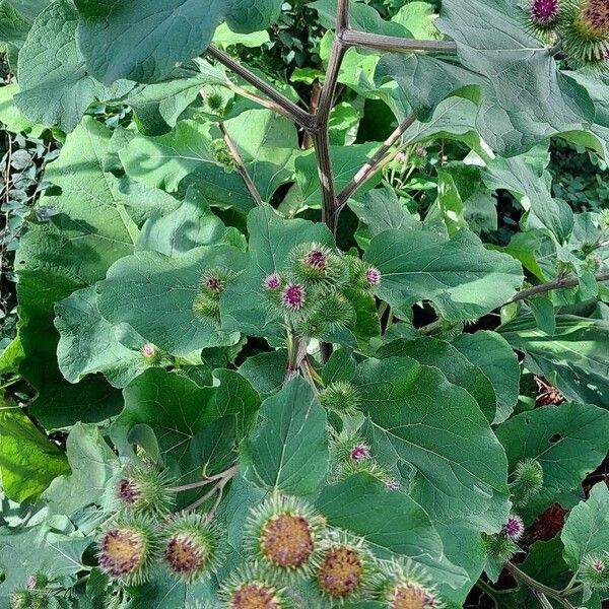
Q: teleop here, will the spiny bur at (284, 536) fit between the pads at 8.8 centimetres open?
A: yes
